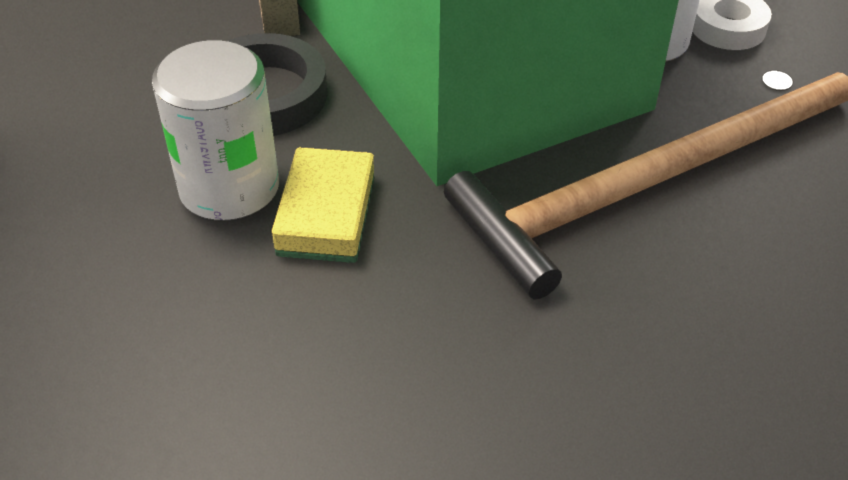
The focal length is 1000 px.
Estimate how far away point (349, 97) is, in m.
0.825
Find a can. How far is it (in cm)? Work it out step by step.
Location: (217, 128)
Edges: (200, 42), (239, 218)
Span in the image = √((239 - 200)² + (218 - 42)²) = 180 px
Real span ≈ 12.5 cm
Distance = focal length × real span / span in the image = 1000 × 12.5 / 180 = 69.4 cm
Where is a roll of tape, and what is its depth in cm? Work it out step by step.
Location: (729, 30)
Edges: (694, 25), (768, 25)
Span in the image = 768 - 694 = 74 px
Real span ≈ 6.2 cm
Distance = focal length × real span / span in the image = 1000 × 6.2 / 74 = 83.8 cm
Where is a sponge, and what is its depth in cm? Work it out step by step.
Location: (324, 205)
Edges: (282, 196), (366, 213)
Span in the image = √((366 - 282)² + (213 - 196)²) = 86 px
Real span ≈ 6.1 cm
Distance = focal length × real span / span in the image = 1000 × 6.1 / 86 = 70.9 cm
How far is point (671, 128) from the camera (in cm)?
79.9
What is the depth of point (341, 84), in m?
0.836
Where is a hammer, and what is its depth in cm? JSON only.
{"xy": [620, 182], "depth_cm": 72.3}
